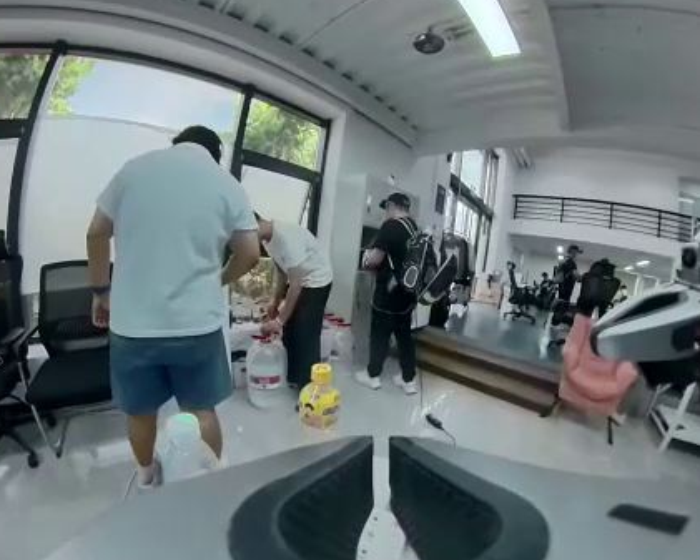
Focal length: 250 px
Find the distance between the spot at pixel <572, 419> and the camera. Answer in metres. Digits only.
1.45
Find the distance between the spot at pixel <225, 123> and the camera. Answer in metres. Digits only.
2.09
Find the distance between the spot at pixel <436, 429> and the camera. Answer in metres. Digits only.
1.49
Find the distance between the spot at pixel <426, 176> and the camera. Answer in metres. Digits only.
3.67
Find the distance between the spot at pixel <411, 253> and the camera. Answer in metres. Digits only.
1.76
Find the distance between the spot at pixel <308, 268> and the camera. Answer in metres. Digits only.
1.68
